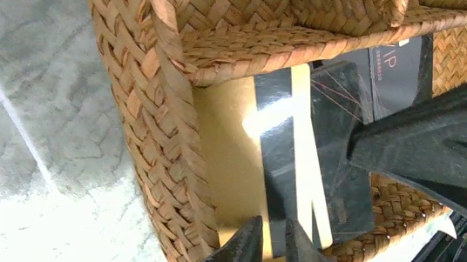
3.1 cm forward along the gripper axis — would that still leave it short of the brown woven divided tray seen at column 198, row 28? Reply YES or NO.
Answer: YES
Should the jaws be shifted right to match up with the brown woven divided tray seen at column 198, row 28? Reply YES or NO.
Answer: NO
